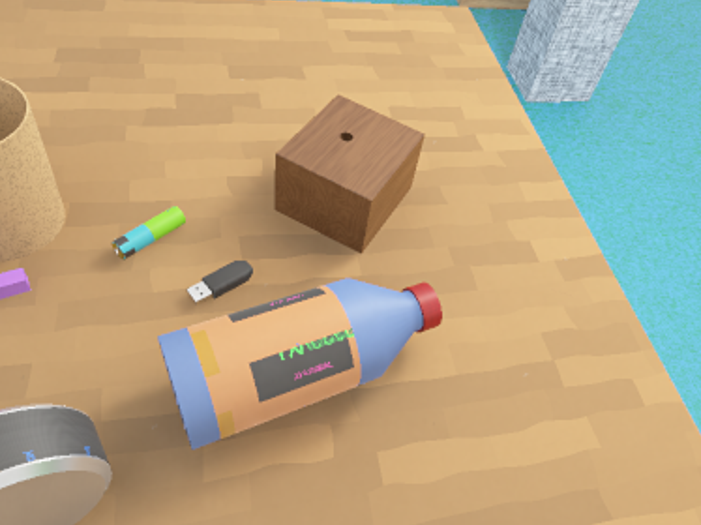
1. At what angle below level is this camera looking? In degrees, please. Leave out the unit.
51
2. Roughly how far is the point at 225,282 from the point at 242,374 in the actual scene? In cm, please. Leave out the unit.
10.6
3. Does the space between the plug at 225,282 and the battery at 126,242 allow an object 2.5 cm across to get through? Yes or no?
yes
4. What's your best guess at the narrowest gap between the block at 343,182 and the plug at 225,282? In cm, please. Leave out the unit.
5.7
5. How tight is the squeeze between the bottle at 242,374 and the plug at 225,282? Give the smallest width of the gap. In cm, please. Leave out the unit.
4.2
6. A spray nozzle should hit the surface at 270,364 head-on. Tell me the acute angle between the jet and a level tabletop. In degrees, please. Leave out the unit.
58
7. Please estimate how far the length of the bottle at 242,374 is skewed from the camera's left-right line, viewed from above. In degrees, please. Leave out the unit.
25
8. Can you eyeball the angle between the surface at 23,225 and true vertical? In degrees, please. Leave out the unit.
2
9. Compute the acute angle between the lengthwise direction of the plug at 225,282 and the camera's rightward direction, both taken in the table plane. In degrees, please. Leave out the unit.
40
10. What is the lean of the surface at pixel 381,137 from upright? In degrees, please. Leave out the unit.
90
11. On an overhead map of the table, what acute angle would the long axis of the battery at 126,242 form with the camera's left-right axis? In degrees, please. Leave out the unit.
47
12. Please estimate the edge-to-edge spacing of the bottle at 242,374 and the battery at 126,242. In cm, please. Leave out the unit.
9.2
